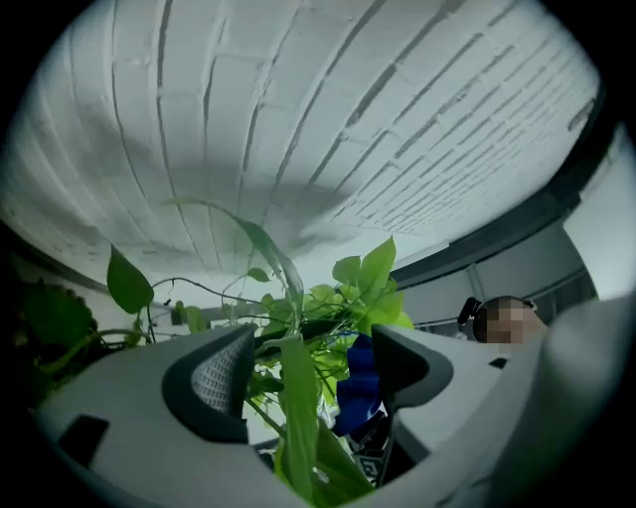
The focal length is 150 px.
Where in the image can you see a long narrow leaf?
(297, 418)

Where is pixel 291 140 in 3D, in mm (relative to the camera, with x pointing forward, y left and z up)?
(202, 39, 177)

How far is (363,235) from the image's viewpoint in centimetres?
64.4

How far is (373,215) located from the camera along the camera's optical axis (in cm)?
49.7

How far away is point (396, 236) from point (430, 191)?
380mm

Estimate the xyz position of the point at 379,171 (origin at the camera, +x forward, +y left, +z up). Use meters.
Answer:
(0.303, -0.143, 0.186)

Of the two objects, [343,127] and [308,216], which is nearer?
[343,127]

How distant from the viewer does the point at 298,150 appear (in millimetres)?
222

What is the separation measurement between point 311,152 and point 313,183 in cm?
7.5

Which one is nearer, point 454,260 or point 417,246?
point 417,246

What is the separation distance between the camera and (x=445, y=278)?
1577mm

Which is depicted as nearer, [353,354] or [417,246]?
[353,354]

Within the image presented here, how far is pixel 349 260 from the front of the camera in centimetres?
61.2

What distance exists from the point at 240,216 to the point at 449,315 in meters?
2.399

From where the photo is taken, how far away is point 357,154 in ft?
0.825

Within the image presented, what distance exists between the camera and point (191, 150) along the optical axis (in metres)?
0.159

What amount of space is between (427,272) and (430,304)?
0.528 meters

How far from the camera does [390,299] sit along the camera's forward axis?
341 mm
